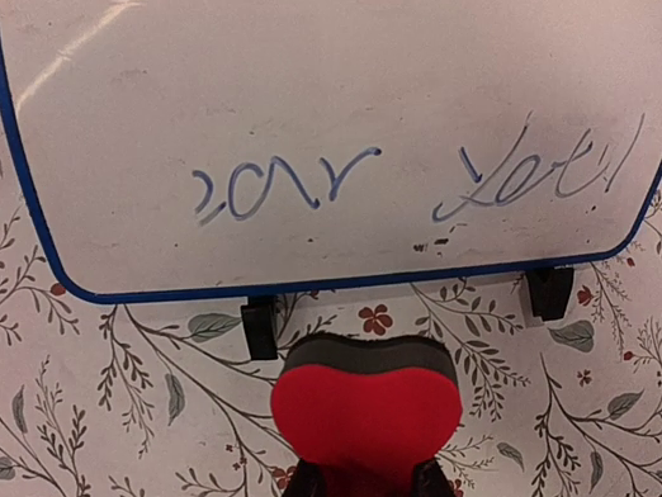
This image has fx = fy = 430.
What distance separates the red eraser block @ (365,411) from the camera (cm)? 7.9cm
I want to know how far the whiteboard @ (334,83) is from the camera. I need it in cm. 13.1cm
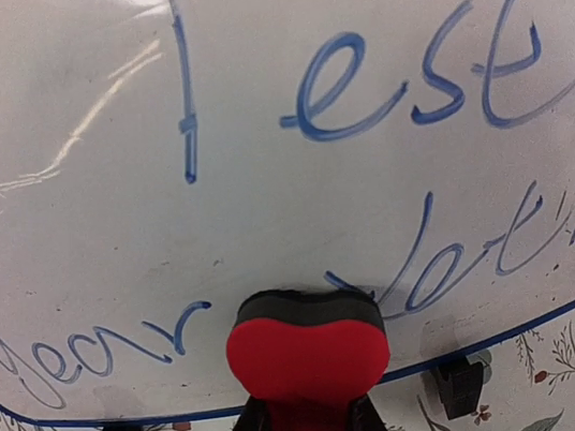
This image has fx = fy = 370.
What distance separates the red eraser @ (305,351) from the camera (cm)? 7.9cm
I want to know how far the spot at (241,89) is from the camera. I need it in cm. 6.7cm
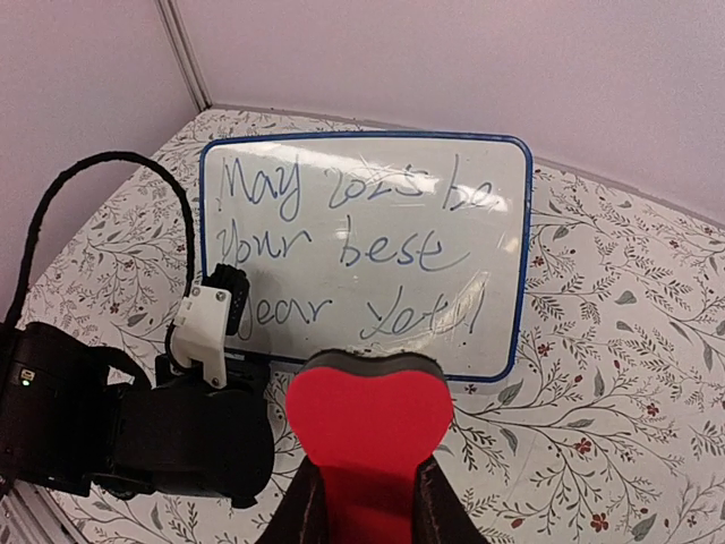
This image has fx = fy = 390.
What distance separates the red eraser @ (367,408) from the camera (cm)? 8.2cm
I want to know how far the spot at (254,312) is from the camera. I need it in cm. 32.9cm
